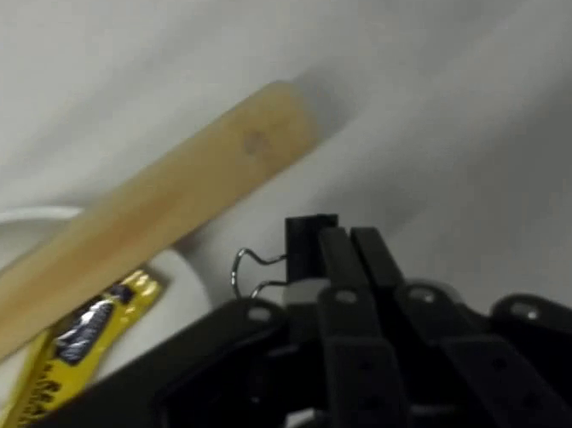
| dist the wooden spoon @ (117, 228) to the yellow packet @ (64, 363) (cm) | 5 |
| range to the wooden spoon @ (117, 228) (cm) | 18 |
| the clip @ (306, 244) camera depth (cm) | 19 |
